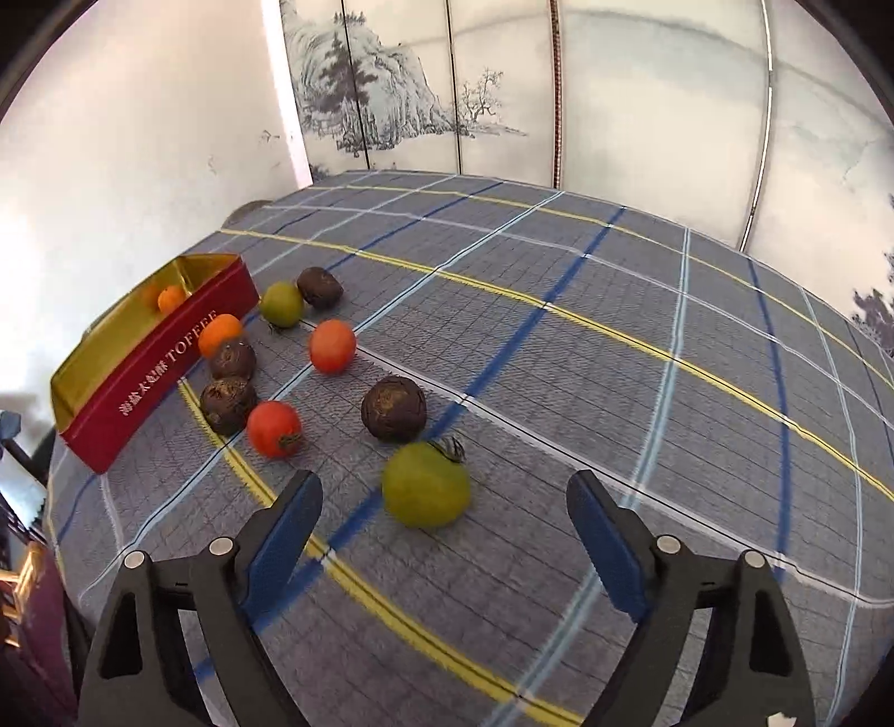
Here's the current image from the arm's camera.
(1) Would `dist(the orange fruit seen at (224, 326)) < dist(the green fruit seen at (426, 488))` evaluate to true, with dist measured from the camera?
Solution: no
(2) If a cursor that belongs on the orange fruit seen at (224, 326) sat on the green fruit seen at (426, 488) instead, which way would it be off, right or left?
Solution: right
(3) If this image were projected onto a thin screen and watched from behind the screen, would the green fruit seen at (426, 488) appear to the right or left of the orange fruit seen at (224, 326)?
Solution: left
(4) Assuming the green fruit seen at (426, 488) and the orange fruit seen at (224, 326) were identical in real size, which would cover fewer pixels, the orange fruit seen at (224, 326) or the green fruit seen at (426, 488)?
Solution: the orange fruit
(5) If pixels are streamed from the bottom row upward, does the orange fruit seen at (224, 326) arrive after the green fruit seen at (426, 488)?
Solution: yes
